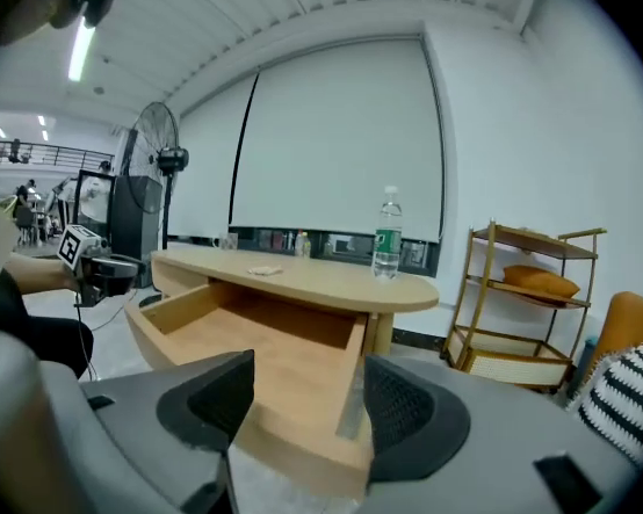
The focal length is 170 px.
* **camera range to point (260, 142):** 1433 millimetres
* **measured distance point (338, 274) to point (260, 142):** 1618 millimetres
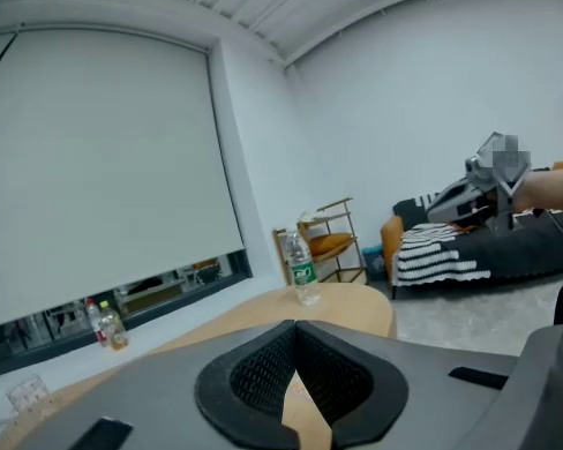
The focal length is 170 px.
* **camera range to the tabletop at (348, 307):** 381 millimetres
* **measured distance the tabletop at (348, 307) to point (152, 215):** 1006 millimetres
